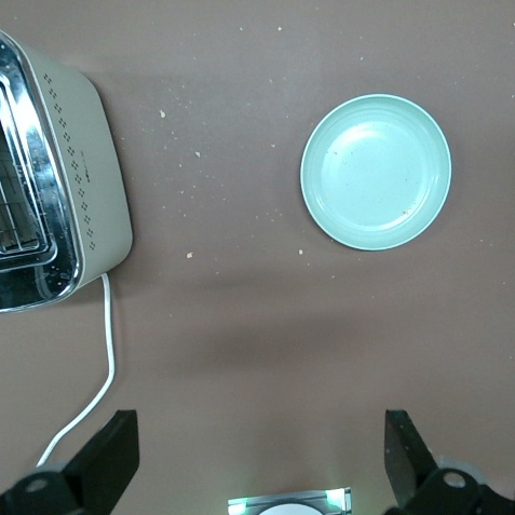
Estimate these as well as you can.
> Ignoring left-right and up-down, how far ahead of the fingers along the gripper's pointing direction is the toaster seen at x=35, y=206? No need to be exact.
Approx. 8 inches.
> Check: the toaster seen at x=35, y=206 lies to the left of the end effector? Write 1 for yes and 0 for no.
1
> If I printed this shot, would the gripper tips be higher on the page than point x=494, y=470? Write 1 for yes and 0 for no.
1.
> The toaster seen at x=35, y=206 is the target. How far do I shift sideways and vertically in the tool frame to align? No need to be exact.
Left by 8 inches, up by 4 inches.
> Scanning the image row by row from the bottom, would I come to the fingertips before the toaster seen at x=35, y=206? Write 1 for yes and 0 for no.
1.
